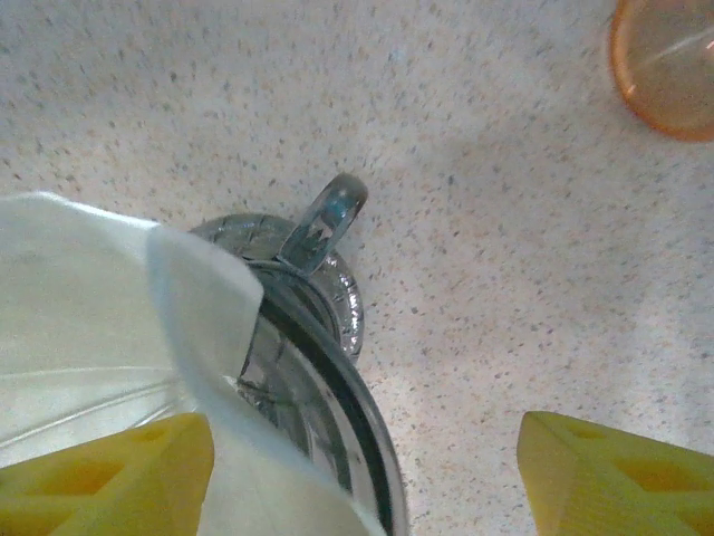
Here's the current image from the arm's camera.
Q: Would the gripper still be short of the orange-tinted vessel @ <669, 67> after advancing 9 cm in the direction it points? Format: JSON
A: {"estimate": true}
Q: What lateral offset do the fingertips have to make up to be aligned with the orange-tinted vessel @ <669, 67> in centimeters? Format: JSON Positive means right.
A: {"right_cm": 17.4}
